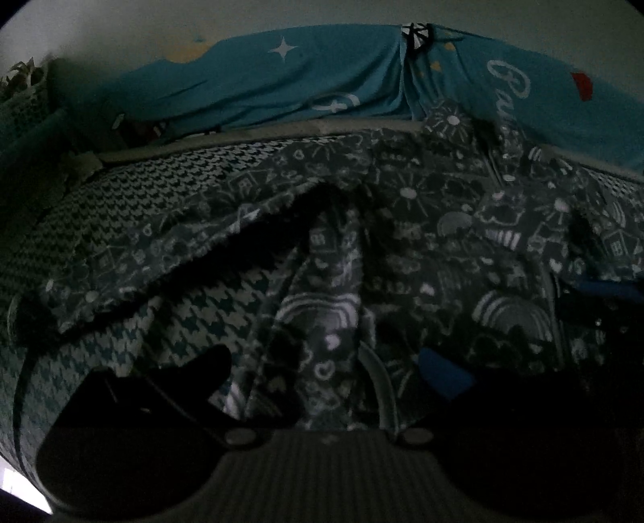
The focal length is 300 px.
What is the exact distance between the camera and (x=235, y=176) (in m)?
0.317

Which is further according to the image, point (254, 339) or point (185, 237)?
point (185, 237)

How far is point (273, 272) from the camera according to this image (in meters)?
0.249

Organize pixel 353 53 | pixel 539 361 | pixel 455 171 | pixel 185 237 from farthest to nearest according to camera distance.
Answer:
pixel 353 53 > pixel 455 171 > pixel 185 237 > pixel 539 361

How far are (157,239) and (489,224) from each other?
0.325m

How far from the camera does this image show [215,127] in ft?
1.476

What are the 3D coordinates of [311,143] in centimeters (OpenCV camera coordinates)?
(-2.0, -15.3, 32.3)

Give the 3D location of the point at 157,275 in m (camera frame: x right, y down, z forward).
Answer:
(-0.144, 0.000, 0.224)

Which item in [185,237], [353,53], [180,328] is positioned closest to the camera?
[180,328]

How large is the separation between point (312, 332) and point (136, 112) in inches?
22.15

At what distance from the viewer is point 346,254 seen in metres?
0.232

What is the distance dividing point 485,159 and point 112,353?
45.3 cm

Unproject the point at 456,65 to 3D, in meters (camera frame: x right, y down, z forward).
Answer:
(0.200, -0.329, 0.354)

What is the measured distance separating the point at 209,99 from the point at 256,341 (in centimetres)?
44.5

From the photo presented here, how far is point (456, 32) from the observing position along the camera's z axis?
33.4 centimetres

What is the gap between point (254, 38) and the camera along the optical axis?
14.65 inches

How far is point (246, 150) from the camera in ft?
1.327

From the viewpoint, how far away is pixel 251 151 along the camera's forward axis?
401mm

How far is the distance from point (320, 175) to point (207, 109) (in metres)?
0.305

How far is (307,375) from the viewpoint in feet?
0.581

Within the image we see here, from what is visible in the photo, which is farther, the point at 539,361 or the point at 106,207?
the point at 106,207

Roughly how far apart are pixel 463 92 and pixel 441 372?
0.452 meters

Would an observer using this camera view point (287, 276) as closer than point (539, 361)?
No
